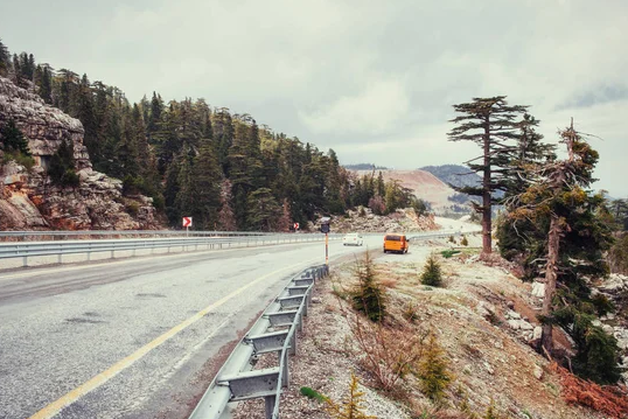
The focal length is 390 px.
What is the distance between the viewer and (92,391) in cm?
401

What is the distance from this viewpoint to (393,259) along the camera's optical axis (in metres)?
28.4

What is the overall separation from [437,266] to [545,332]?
5.21 metres

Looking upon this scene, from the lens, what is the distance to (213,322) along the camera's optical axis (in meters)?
7.19

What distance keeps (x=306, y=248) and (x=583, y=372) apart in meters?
22.2

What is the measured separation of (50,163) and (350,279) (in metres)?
43.9

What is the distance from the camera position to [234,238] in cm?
3274

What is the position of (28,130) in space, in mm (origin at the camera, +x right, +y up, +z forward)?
(-32991, 9162, 45771)

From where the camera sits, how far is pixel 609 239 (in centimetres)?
1618

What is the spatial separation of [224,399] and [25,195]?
45.9 meters

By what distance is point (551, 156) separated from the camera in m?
18.9

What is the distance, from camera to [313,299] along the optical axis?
1032 cm

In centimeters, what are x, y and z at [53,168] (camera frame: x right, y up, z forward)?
(-2880, 449, 4360)

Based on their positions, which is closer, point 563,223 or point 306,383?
point 306,383

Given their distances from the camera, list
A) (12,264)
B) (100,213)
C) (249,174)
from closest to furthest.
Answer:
(12,264) < (100,213) < (249,174)

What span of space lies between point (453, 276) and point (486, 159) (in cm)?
1013

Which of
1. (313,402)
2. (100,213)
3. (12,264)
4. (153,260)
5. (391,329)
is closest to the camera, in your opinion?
(313,402)

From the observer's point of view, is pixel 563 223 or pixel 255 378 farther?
pixel 563 223

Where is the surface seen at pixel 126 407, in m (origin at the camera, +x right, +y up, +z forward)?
(-1.80, -1.91, 3.75)

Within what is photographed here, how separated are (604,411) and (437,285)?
24.5 ft

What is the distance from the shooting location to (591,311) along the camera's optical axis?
1539 centimetres

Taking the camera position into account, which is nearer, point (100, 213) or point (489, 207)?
point (489, 207)

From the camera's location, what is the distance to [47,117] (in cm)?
4850
